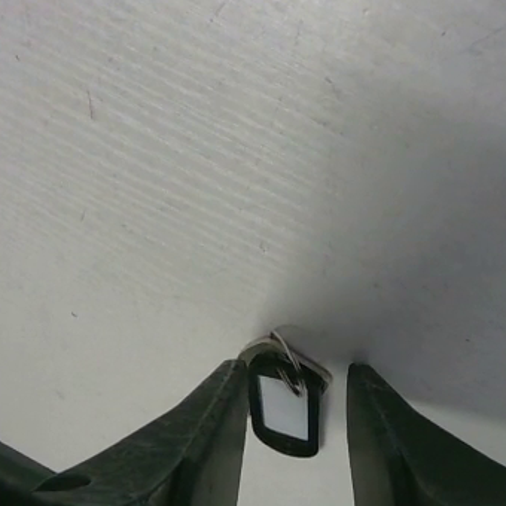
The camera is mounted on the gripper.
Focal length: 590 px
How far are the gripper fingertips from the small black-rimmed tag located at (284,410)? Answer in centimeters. Roughly 2.5 centimeters.
